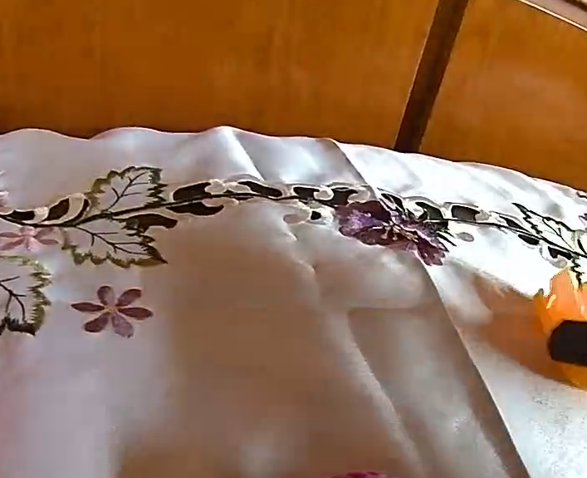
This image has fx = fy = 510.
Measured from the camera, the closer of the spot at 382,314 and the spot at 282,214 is the spot at 382,314.
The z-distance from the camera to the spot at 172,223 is 23.0 cm.
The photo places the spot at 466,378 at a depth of 17.9 cm.
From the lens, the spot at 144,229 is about 22.2 cm away.
